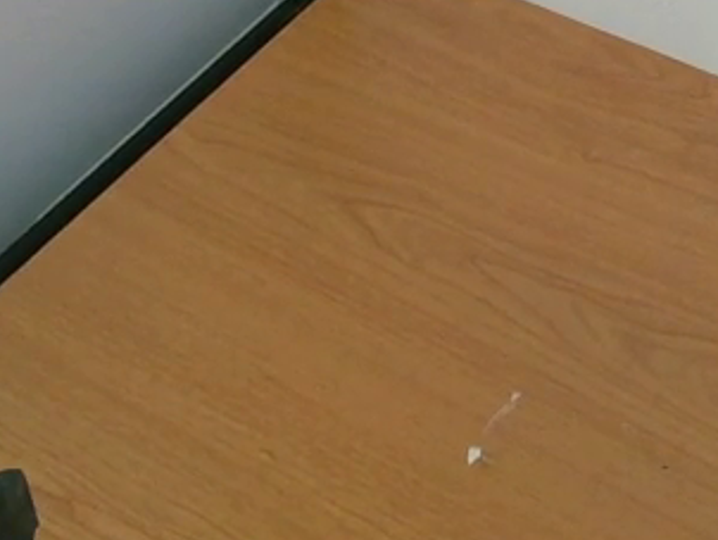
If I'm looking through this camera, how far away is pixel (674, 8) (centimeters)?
around 51.0cm
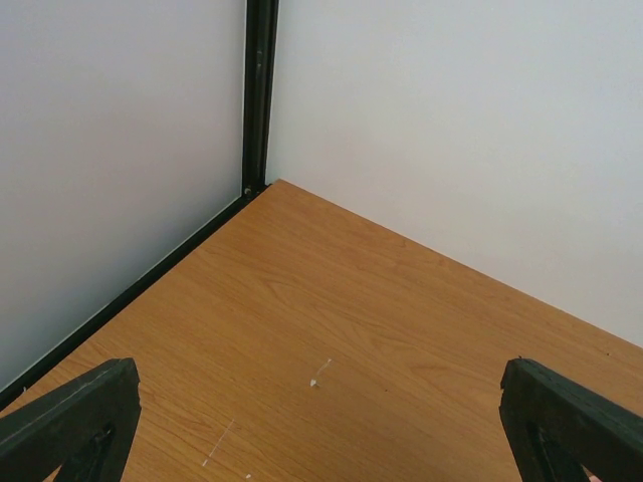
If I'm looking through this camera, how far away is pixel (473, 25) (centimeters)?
around 41.3cm
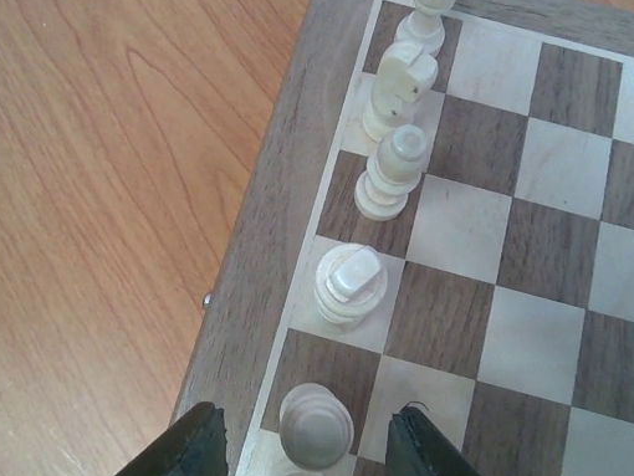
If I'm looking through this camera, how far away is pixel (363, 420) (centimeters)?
around 14.2cm
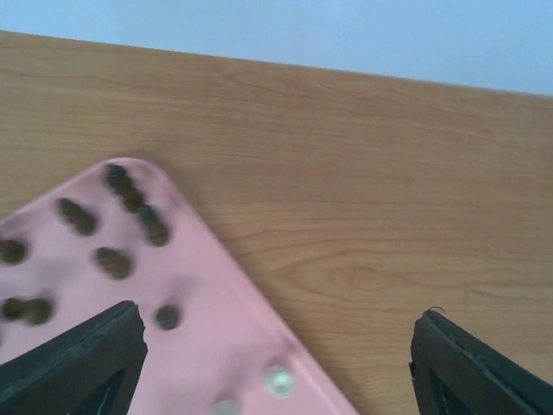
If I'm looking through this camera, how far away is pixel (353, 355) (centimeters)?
around 22.9cm
